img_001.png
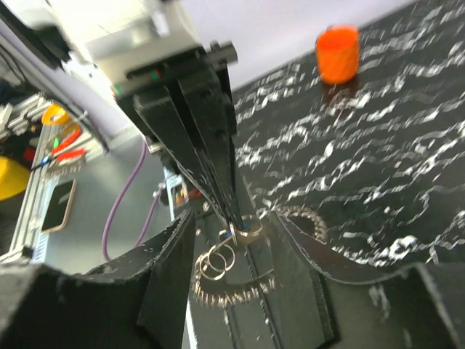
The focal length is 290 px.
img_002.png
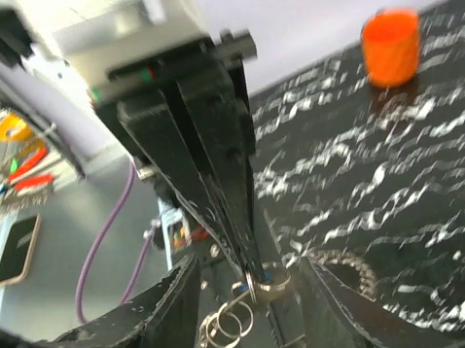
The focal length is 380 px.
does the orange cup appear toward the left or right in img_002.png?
Right.
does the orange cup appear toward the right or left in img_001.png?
Right.
